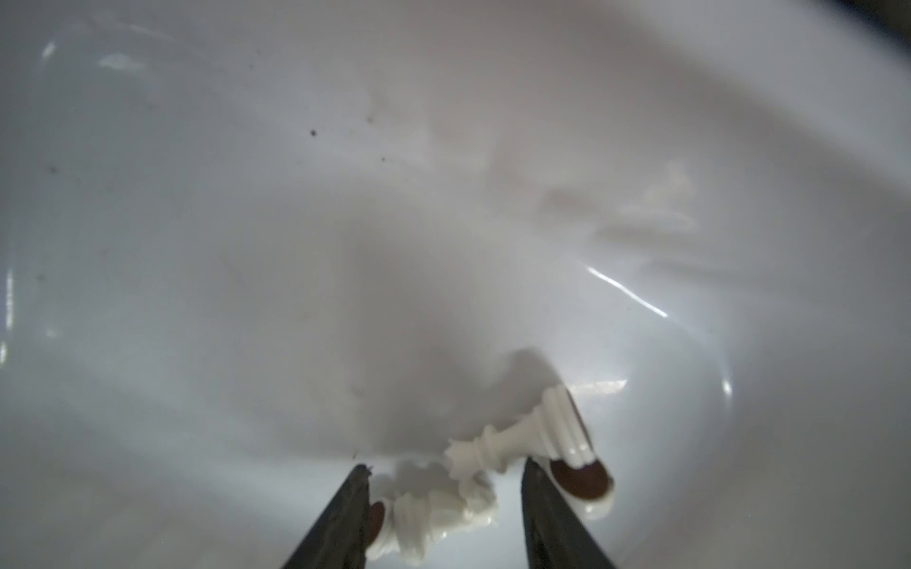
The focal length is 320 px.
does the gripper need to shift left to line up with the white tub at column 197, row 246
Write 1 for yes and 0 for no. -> 1
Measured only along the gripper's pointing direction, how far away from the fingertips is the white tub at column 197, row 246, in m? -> 0.030m ahead.
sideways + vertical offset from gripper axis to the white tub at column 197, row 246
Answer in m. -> Move 0.073m to the left and 0.058m up.
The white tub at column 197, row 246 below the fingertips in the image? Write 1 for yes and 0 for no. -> 0.
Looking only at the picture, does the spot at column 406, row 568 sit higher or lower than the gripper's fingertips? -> The spot at column 406, row 568 is lower in the picture.
